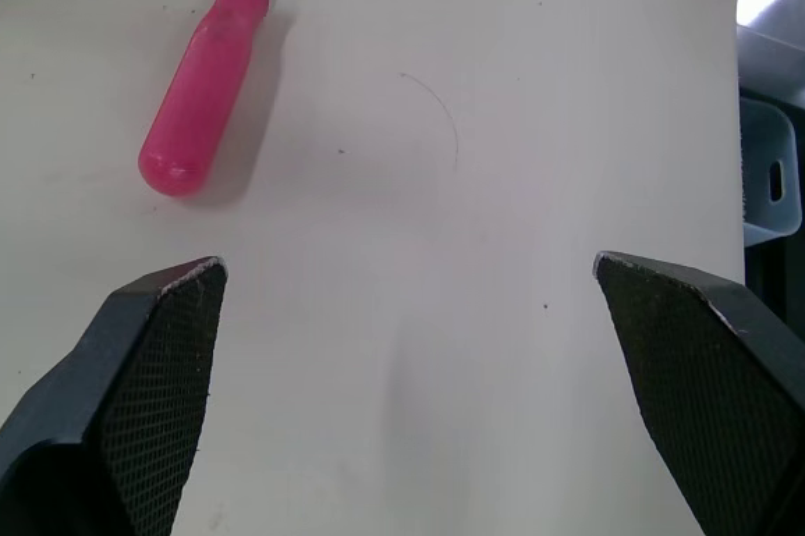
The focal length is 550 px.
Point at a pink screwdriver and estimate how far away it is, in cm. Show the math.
Position in the image: (202, 103)
Endpoints: (196, 31), (250, 52)
Size in the image = √((250 − 196)² + (52 − 31)²) = 58 px
Real size ≈ 1.9 cm
Distance from the camera = focal length × real size / size in the image = 550 × 1.9 / 58 = 18.0 cm
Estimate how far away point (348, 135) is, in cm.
19.1
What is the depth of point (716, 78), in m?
0.234
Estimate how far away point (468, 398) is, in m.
0.158
